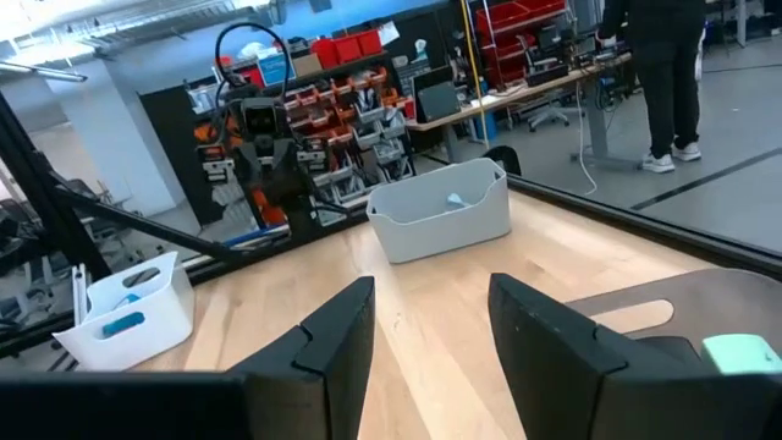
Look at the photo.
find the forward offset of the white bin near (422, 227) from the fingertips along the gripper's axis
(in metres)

approximately 0.392 m

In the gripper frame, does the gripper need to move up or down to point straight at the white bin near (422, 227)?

down

